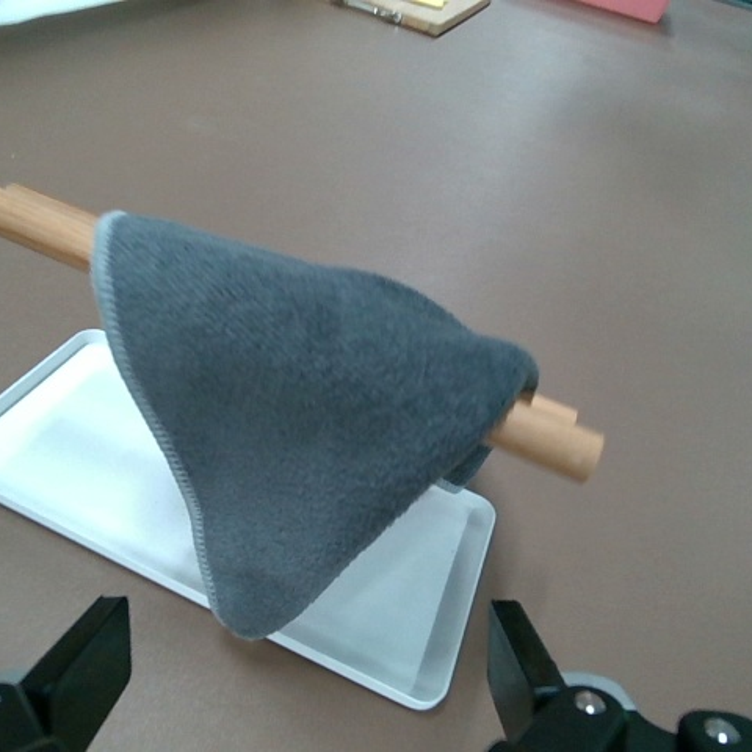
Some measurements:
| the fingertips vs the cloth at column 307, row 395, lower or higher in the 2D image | lower |
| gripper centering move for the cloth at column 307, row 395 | left by 0.1 in, up by 2.3 in |
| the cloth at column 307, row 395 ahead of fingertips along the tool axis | 0.5 in |
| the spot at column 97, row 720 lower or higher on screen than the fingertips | lower |
